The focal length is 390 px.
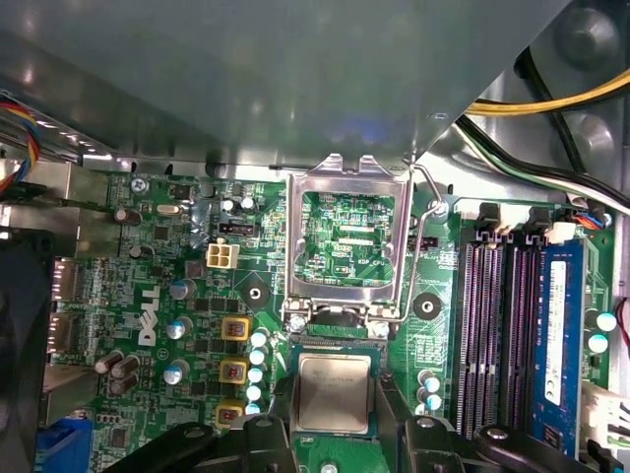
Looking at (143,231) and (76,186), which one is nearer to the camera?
(76,186)

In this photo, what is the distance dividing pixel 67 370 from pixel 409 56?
17.4cm

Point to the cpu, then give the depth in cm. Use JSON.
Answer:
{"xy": [335, 395], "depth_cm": 16.0}

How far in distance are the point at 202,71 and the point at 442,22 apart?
0.181 feet

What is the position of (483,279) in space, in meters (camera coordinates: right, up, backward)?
(0.071, -0.016, -0.165)

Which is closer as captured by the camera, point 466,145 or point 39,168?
point 39,168

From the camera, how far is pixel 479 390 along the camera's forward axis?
16.2 centimetres

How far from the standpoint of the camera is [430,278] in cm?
17.0

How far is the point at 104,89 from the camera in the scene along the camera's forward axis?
10.6cm

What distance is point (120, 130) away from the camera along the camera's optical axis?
0.468ft

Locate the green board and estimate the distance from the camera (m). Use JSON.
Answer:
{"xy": [448, 345], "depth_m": 0.168}

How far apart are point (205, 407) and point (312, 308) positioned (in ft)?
0.21

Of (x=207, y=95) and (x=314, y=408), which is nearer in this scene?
(x=207, y=95)

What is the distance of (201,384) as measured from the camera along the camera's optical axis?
0.553 ft

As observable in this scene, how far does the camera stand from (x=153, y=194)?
17.4cm

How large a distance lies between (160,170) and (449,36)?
147 mm

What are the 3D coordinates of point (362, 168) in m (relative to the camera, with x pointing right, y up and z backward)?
(0.018, 0.027, -0.145)

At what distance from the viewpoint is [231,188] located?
0.566 ft

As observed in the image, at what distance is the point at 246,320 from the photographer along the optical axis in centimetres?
16.3
